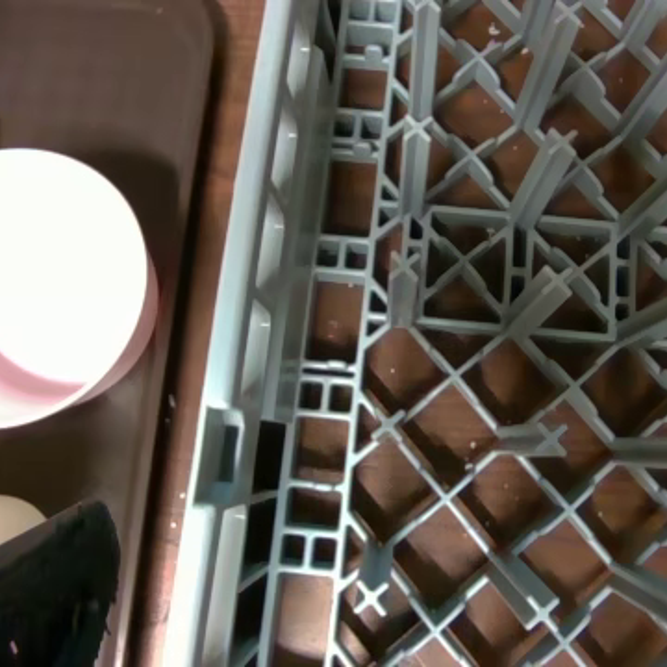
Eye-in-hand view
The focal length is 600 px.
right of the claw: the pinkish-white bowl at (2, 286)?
nope
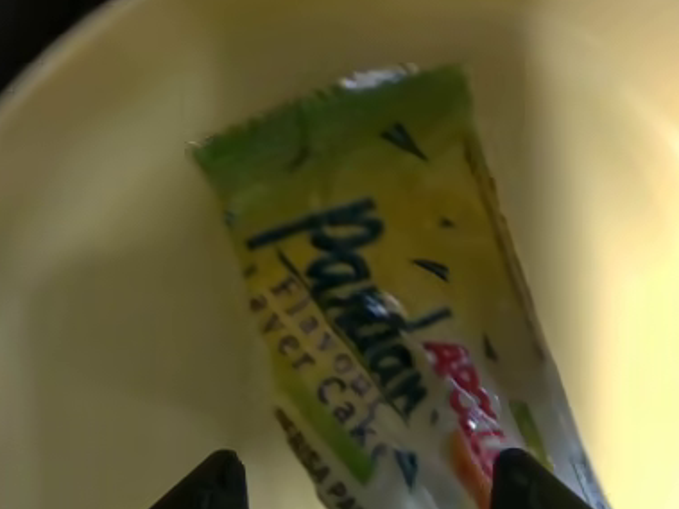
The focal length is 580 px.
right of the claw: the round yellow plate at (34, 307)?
nope
